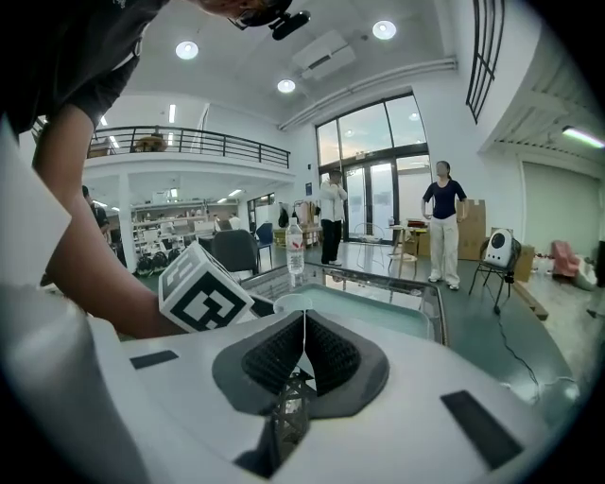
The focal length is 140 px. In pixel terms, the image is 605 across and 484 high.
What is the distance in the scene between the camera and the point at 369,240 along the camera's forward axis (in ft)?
7.800

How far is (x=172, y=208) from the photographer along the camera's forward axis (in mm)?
3114

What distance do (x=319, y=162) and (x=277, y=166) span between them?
1.520 meters

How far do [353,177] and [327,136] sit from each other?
182.1 centimetres

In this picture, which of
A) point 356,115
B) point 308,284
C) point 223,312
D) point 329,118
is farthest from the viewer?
point 329,118

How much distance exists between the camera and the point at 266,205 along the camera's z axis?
5.515m

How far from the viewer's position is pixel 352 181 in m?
4.131

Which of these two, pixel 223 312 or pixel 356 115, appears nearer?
pixel 223 312

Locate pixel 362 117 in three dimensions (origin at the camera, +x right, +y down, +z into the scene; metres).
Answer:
(1.823, -3.809, 3.421)

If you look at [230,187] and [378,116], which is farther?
[230,187]

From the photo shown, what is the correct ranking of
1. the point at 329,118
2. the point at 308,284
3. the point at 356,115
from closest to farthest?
1. the point at 308,284
2. the point at 356,115
3. the point at 329,118

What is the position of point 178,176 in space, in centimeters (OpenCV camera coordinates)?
(-343.9, -176.8, 297.1)

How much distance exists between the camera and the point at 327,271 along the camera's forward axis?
591 millimetres

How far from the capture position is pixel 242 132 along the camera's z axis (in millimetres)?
3727

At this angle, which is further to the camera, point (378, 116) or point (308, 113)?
point (308, 113)

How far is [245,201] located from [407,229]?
234.40 inches

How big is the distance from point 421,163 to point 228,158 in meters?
5.099

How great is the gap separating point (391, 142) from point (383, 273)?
3.580 m

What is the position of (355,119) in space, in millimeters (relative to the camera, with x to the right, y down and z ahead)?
(1657, -3841, 3573)

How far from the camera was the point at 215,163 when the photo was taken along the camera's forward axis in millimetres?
3199

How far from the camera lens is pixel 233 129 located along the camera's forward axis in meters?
3.553

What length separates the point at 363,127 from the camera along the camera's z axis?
349.0 cm

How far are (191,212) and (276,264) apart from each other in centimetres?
264.6
